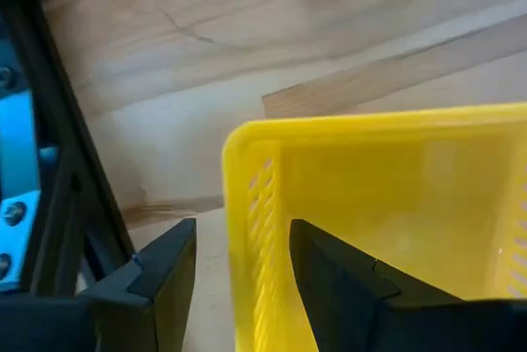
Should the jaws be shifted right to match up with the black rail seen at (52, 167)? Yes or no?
no
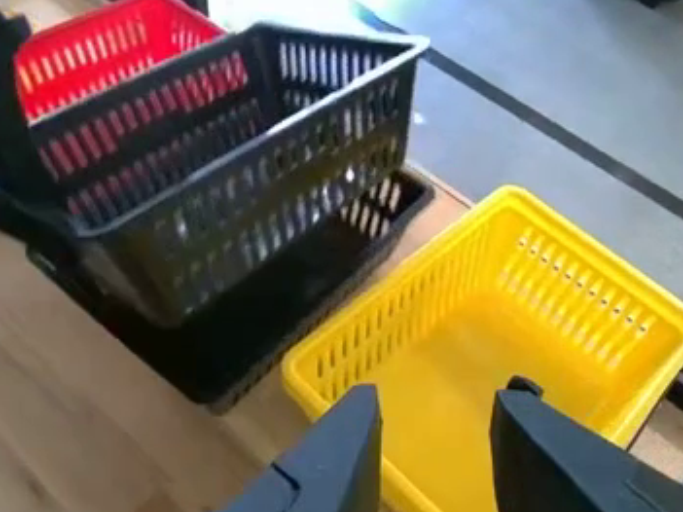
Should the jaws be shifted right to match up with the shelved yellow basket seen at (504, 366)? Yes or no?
yes
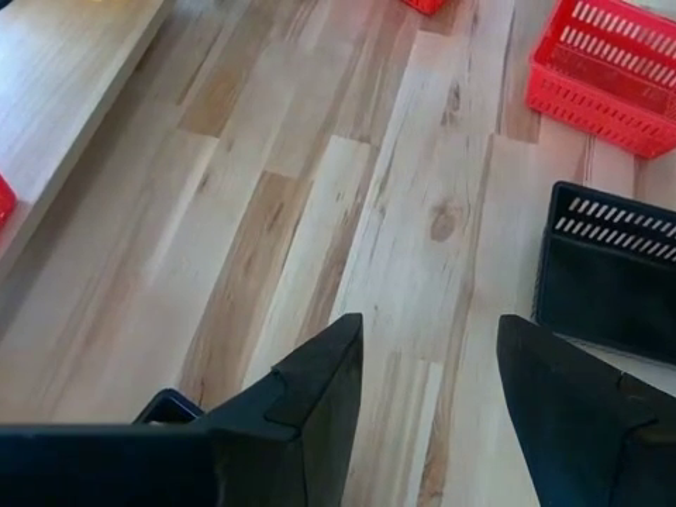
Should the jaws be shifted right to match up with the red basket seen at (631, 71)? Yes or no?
yes
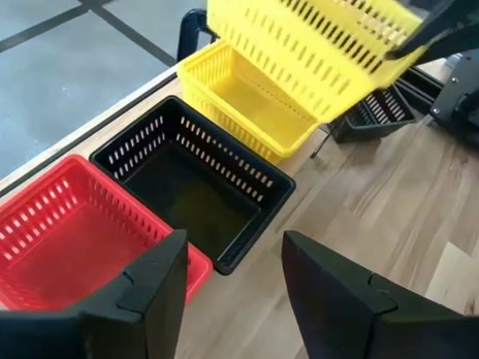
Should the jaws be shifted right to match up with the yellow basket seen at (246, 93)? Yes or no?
yes
